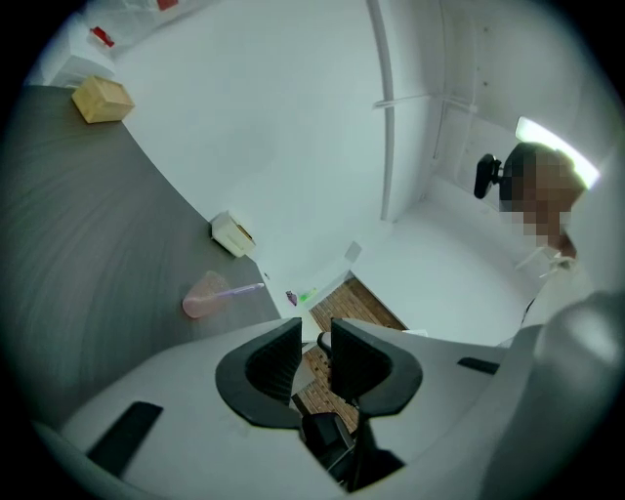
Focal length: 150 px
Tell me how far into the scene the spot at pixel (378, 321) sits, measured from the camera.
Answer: Roughly 132.6cm.
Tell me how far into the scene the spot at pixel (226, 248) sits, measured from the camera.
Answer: Roughly 62.8cm.
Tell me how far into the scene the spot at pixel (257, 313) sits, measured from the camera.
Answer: Roughly 53.6cm.
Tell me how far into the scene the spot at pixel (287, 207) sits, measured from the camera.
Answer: Roughly 84.7cm.
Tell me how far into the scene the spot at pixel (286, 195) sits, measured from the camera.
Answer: Roughly 79.5cm.
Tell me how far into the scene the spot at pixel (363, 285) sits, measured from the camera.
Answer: Roughly 153.1cm.
